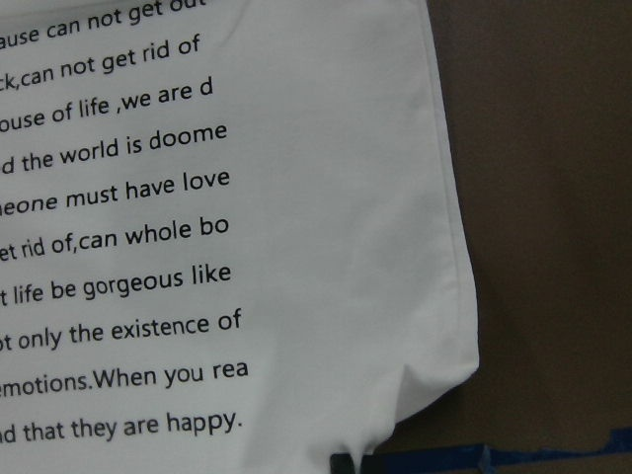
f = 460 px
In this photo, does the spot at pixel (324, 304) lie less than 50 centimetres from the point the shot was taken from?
Yes
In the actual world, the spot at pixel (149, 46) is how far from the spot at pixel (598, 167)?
22 centimetres
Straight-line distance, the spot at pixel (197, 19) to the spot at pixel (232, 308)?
14 centimetres
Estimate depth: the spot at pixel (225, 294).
21 centimetres
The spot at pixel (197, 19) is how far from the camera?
22 centimetres
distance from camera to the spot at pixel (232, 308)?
21 centimetres
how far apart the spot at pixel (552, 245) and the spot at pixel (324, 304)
10 centimetres
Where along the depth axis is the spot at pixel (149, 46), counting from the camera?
23 centimetres
